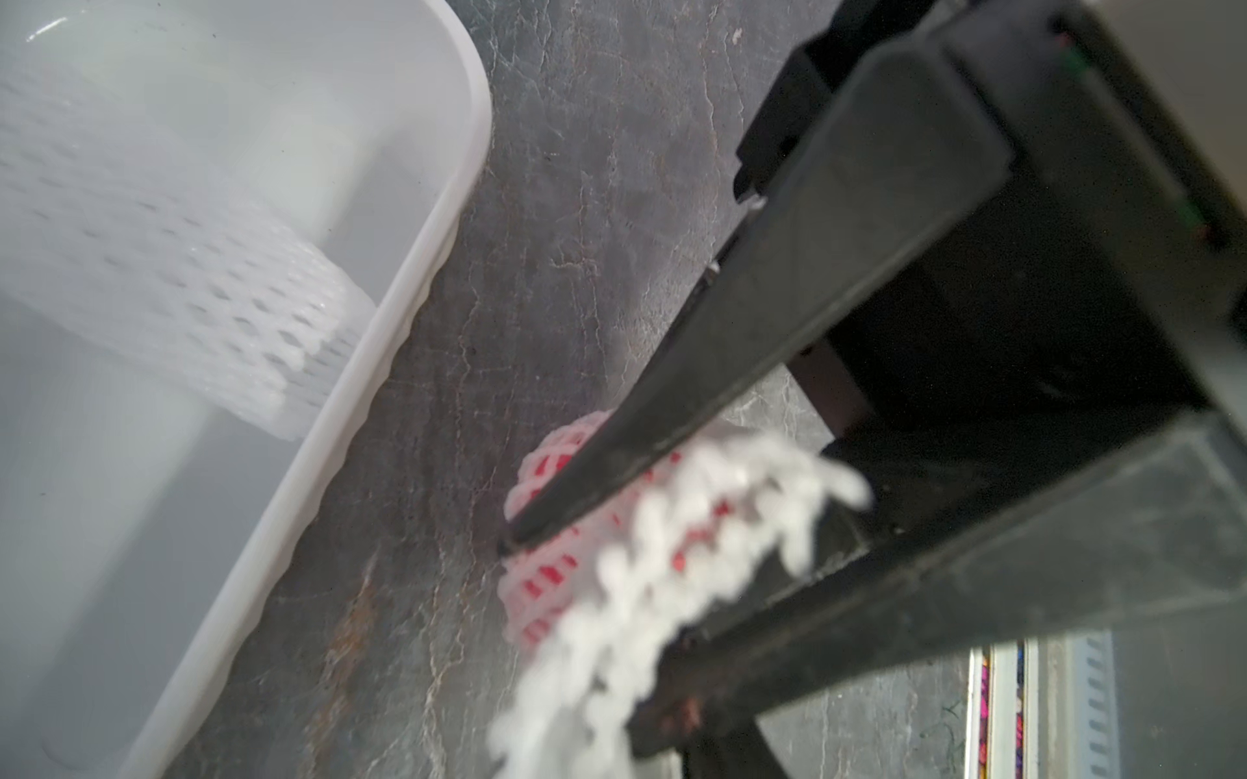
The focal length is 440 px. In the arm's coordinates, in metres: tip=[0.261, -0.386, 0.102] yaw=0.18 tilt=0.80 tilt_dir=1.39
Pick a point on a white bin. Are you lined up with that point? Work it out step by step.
White bin: pixel (331, 98)
Spot straight below the gripper: (628, 631)
Error right in the picture ~ -0.098 m
Error up in the picture ~ 0.167 m
Picture right, in the arm's axes = (cos(yaw), sin(yaw)) = (cos(0.18), sin(0.18)) = (0.984, 0.179)
Picture up, in the arm's axes = (-sin(yaw), cos(yaw)) = (-0.179, 0.984)
Move = error right * picture right + error up * picture up = -0.098 * (0.984, 0.179) + 0.167 * (-0.179, 0.984) = (-0.126, 0.147) m
New position = tip + move = (0.261, -0.386) + (-0.126, 0.147) = (0.135, -0.239) m
Length of the move = sqrt((-0.126)**2 + 0.147**2) = 0.194 m
Lined up (within 0.02 m)? 0.194 >= 0.02, so no
